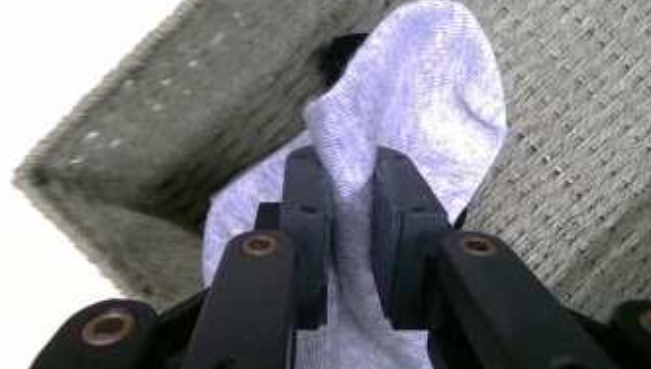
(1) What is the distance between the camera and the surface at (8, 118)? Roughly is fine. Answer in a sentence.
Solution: It's 27 cm away.
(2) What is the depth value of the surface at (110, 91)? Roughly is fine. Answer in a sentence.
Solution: The depth is 15 cm.
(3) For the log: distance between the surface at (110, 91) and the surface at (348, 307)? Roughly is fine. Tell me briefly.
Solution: Looks like 11 cm.
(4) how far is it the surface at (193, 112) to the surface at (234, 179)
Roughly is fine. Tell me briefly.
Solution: 5 cm
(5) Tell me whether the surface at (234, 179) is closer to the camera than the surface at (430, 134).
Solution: nope
